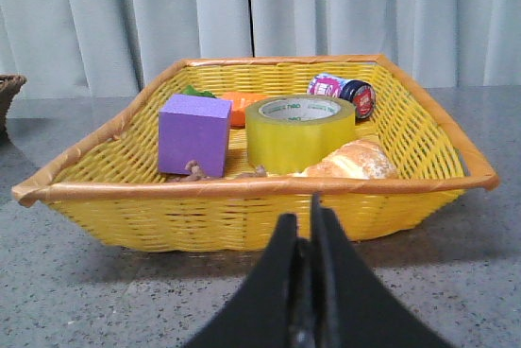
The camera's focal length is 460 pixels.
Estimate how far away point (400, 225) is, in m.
0.310
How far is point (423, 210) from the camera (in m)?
0.296
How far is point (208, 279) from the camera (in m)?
0.296
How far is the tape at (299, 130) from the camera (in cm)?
43.9
